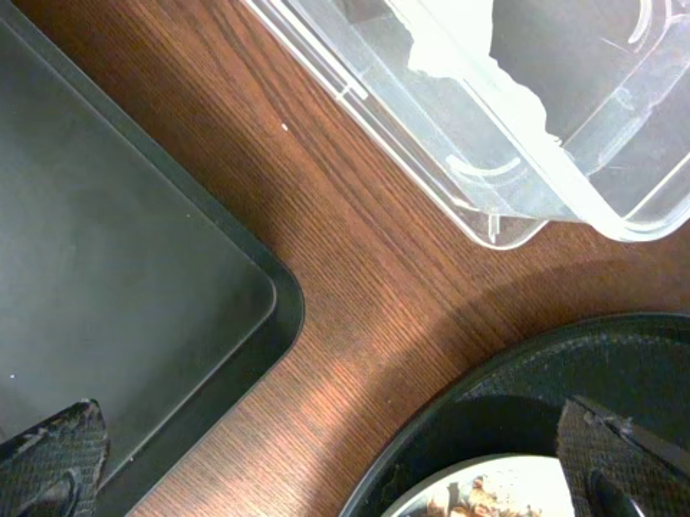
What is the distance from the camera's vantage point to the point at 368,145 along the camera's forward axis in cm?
23.3

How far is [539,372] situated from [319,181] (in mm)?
156

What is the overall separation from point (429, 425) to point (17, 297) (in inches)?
8.11

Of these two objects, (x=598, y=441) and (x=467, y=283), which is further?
(x=467, y=283)

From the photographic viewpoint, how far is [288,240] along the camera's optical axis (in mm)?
229

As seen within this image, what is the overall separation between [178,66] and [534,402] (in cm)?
24.9

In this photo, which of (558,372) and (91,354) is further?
(558,372)

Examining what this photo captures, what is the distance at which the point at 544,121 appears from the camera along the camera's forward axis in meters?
0.247

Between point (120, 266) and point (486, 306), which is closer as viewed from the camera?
point (120, 266)

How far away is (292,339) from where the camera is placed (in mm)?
225

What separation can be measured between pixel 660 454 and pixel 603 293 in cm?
21.2

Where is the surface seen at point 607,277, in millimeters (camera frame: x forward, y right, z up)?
(261, 146, -11)

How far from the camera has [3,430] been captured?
20.9 cm

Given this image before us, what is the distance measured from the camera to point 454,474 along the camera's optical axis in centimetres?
23.0

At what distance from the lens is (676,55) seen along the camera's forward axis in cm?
25.6

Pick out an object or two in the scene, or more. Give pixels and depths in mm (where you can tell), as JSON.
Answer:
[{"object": "clear tub", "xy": [565, 129]}, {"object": "shallow black tray", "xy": [19, 229], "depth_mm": 205}]

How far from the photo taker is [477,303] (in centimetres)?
24.8

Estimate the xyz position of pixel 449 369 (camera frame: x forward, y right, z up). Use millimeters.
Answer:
(248, 55, -59)
